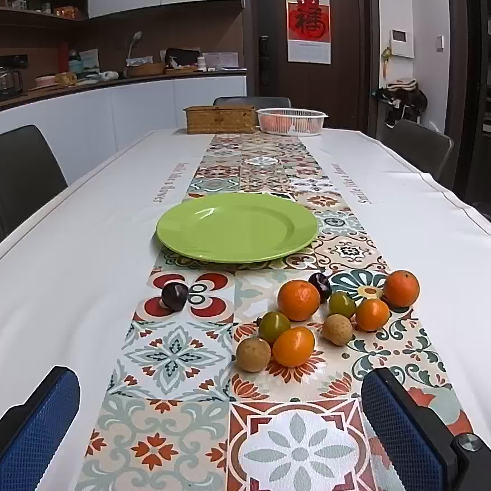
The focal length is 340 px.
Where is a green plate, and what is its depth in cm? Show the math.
Pixel: (225, 226)
Edge pixels: (157, 227), (316, 227)
Apparent span = 316 − 157 = 159 px
True span ≈ 21.5 cm
Distance = focal length × true span ÷ apparent span = 340 × 21.5 ÷ 159 = 46.0 cm
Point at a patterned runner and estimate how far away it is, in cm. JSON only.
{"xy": [225, 488], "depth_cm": 18.5}
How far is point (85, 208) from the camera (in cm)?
60.4
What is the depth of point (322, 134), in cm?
118.3
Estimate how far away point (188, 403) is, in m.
0.246
